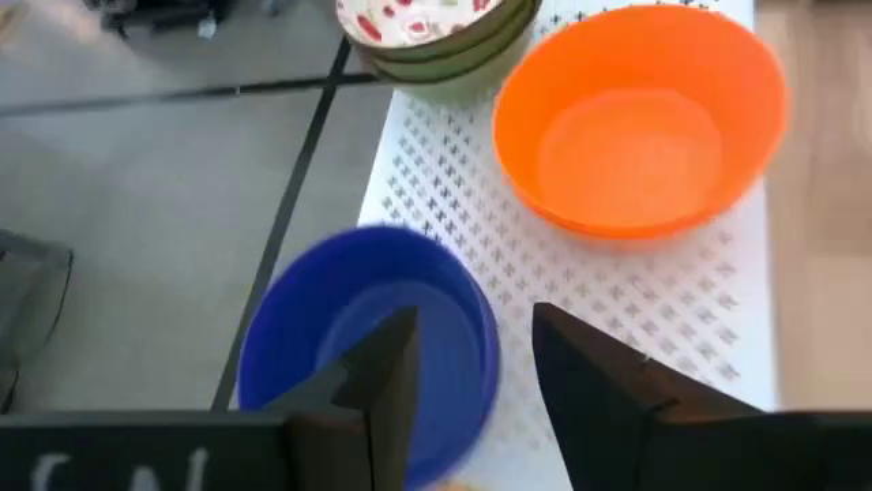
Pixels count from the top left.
Taken left-right from the claw, the orange mini bowl at (641,113) is located 10.0 cm to the right.
Seen from the hand camera, aiming at the orange mini bowl at (641,113) calls for a shift up.
The left/right gap between the gripper fingers and the blue bowl at (376,270) measures 4.6 cm to the left.
The remaining forward travel before the fingers are even with the orange mini bowl at (641,113) is 15.5 cm.
To be level with the blue bowl at (376,270), the gripper must still advance 13.1 cm.
